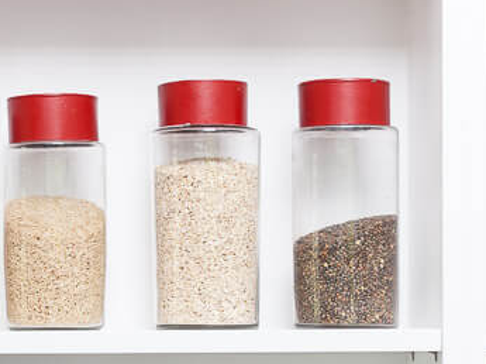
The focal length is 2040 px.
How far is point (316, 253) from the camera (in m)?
2.121
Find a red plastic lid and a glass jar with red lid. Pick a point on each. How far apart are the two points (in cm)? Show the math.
Red plastic lid: pixel (341, 102), depth: about 210.7 cm
Glass jar with red lid: pixel (204, 206), depth: about 209.2 cm
Offset across the image: about 17.9 cm
Depth offset = 210.7 - 209.2 = 1.5 cm
Distance = sqrt(offset across the image^2 + depth offset^2) = sqrt(17.9^2 + 1.5^2) = 18.0 cm
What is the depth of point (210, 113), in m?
2.098
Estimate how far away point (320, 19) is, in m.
2.299
